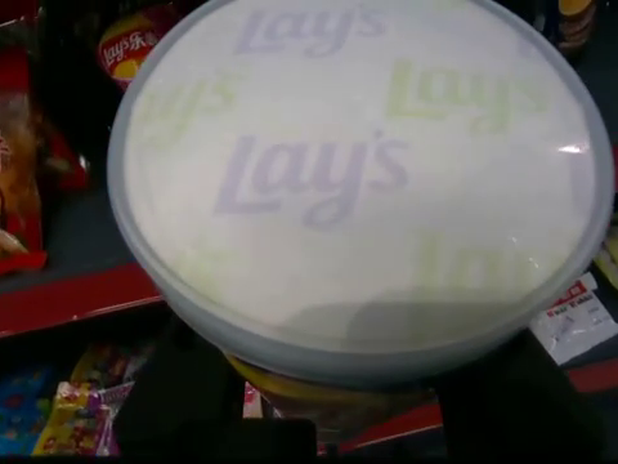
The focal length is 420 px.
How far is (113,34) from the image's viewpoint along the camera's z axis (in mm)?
474

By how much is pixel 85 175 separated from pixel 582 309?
0.768m

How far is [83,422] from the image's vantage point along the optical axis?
0.692 m

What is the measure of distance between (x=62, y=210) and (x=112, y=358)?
0.424 meters

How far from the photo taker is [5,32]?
488mm

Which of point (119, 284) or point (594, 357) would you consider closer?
point (119, 284)

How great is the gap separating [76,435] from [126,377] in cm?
11.4

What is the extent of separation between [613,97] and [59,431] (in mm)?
903

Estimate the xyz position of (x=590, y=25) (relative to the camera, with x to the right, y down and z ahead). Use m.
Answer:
(0.309, -0.227, 0.468)

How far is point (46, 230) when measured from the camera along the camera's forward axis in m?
0.444

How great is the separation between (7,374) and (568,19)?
3.483 feet

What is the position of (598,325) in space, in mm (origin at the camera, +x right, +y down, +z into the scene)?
(460, 149, 671)

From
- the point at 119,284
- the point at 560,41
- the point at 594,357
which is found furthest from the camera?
the point at 594,357

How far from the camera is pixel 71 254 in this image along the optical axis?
398 millimetres

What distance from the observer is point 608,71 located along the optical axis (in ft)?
1.537

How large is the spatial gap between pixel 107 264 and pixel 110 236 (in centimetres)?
4.4

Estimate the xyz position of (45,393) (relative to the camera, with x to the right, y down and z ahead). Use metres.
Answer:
(-0.487, 0.299, 0.758)

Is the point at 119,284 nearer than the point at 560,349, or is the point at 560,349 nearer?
the point at 119,284

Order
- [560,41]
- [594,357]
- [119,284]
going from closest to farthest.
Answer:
[119,284] < [560,41] < [594,357]

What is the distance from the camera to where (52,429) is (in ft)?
2.280

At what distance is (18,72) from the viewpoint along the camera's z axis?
1.524 ft

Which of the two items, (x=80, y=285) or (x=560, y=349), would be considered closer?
(x=80, y=285)

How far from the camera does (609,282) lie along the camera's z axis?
2.430 feet
